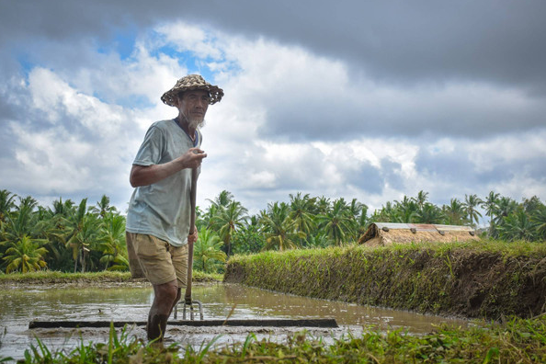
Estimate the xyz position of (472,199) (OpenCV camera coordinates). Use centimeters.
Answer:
(3043, 260, 6973)

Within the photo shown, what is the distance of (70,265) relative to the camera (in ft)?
142

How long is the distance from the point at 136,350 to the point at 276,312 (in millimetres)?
5690

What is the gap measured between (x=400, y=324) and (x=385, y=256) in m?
3.29

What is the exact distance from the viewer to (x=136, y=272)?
3.68 m

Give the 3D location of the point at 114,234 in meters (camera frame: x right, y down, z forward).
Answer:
(-13.45, 4.49, 38.93)

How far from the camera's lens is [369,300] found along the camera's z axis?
8.93 m

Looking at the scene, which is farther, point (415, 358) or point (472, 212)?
point (472, 212)

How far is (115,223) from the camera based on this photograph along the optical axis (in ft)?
127

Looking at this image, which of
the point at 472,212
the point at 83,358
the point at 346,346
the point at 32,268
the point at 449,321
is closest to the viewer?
the point at 83,358

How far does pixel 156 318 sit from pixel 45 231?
43605 mm

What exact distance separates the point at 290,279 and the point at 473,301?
23.0ft

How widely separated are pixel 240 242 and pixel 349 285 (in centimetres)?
3875

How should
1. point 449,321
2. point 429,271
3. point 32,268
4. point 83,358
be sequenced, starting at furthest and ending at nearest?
point 32,268 → point 429,271 → point 449,321 → point 83,358

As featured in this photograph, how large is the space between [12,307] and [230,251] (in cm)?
4327

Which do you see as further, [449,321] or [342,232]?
[342,232]

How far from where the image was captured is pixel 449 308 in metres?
6.97

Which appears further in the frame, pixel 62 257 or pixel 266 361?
pixel 62 257

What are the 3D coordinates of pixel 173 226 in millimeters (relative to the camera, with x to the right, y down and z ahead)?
(-753, 337, 3460)

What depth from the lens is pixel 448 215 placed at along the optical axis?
2067 inches

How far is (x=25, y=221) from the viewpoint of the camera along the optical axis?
131 ft

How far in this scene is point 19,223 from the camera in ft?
130

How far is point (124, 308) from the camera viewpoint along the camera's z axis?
8.55 metres
